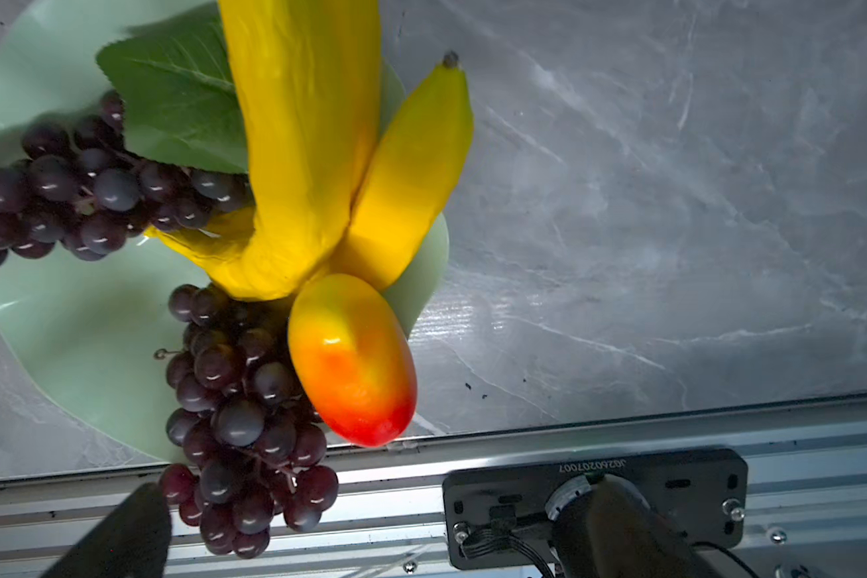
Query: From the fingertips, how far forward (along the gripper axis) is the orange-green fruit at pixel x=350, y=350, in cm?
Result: 7 cm from the fingertips.
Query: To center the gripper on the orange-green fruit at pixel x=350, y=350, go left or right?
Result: My answer: left.
